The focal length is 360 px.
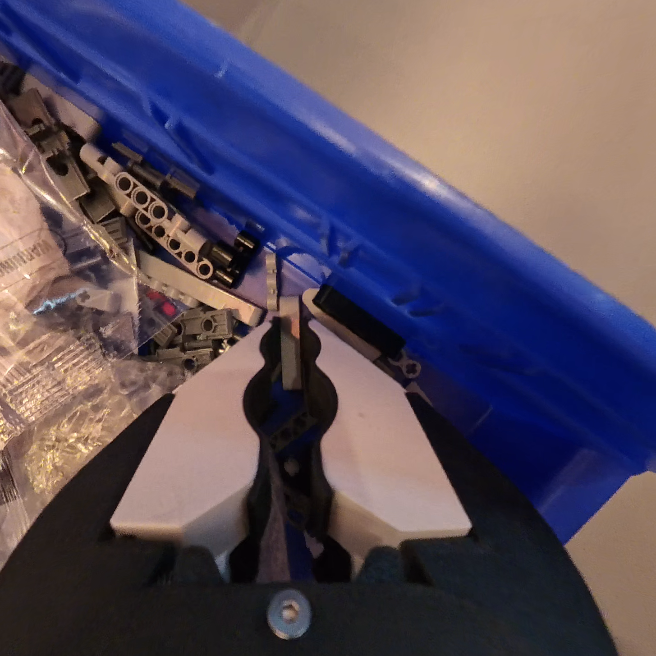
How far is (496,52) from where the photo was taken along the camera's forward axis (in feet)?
0.499

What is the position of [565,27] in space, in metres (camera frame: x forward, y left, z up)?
(0.151, -0.084, 0.107)

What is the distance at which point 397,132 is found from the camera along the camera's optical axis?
0.504 feet

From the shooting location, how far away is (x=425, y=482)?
0.071 meters

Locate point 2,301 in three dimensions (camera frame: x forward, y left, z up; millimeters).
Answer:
(107, 104, 8)

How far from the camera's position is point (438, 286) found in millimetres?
76

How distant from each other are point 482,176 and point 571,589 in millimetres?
140

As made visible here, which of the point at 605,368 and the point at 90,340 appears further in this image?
the point at 90,340

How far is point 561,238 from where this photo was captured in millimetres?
154

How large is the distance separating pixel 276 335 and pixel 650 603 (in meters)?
0.196

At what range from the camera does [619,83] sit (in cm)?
15.2

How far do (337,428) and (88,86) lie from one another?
11.7cm

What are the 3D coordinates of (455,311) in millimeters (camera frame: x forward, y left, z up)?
(82, -27, 3)

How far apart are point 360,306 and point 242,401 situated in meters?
0.063

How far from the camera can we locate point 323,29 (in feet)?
0.501

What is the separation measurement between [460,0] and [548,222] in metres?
0.088

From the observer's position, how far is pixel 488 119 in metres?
0.153

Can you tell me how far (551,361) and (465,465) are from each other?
2.6cm

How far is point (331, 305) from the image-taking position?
140mm
